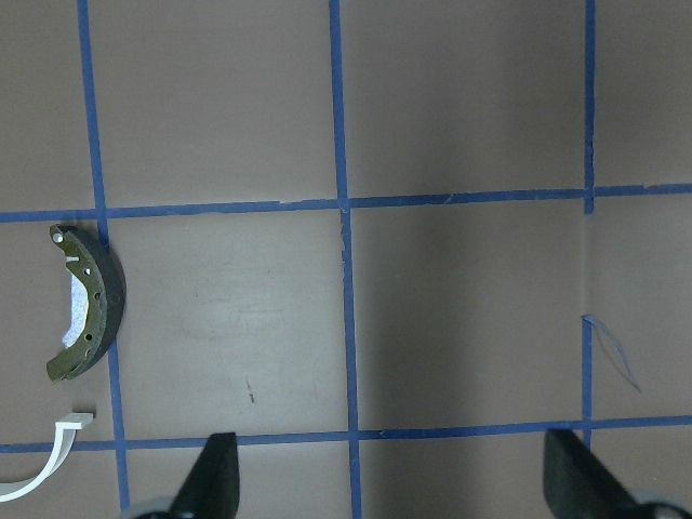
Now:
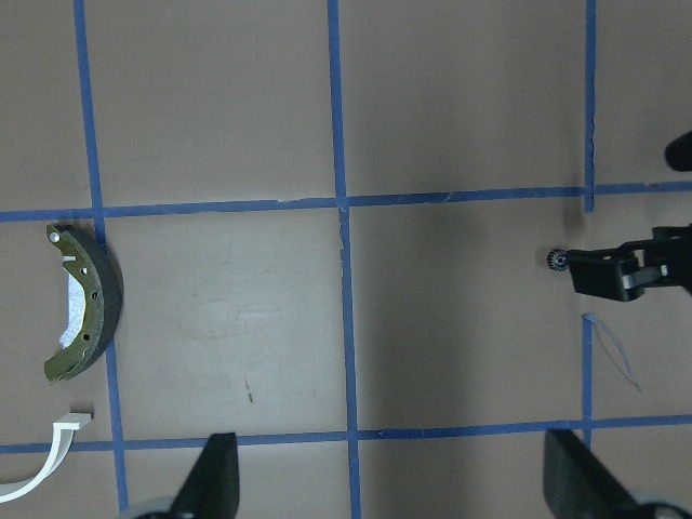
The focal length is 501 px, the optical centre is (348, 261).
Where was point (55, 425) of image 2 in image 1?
[57, 425]
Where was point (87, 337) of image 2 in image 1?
[89, 337]
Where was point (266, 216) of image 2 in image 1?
[268, 217]
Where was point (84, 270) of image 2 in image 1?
[87, 271]
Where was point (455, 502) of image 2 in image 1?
[456, 502]
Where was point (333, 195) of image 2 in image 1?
[335, 196]
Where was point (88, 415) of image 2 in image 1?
[90, 415]
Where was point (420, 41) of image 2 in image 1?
[420, 44]
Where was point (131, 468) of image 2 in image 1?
[132, 468]
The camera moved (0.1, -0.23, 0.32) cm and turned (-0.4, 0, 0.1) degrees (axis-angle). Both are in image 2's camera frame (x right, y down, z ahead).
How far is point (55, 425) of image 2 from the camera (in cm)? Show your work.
In image 1: (57, 425)
Lens distortion: small
Without the rotation = (57, 425) rotated by (0.4, 0, -0.1) degrees = (58, 422)
Disparity in x = 58 - 55 = 3 px, too small to triangulate
Depth by eye ≈ 49.5 cm
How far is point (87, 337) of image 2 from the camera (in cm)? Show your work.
In image 1: (89, 337)
Lens distortion: small
Without the rotation = (89, 337) rotated by (0.4, 0, -0.1) degrees = (89, 334)
Disparity in y = 334 - 337 = -3 px, too small to triangulate
Depth by eye ≈ 49.2 cm
